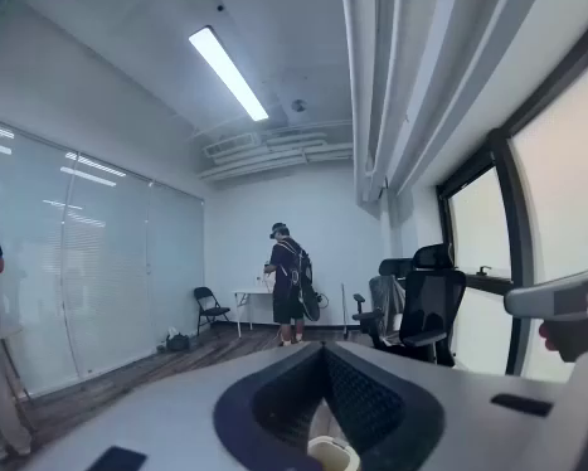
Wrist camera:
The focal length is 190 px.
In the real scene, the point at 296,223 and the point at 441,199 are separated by 2.11 m, point to point.
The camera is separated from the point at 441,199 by 1.48 m.
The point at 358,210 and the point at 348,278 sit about 1.07 m from each other.
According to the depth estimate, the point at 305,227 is 3.04 m from the camera.
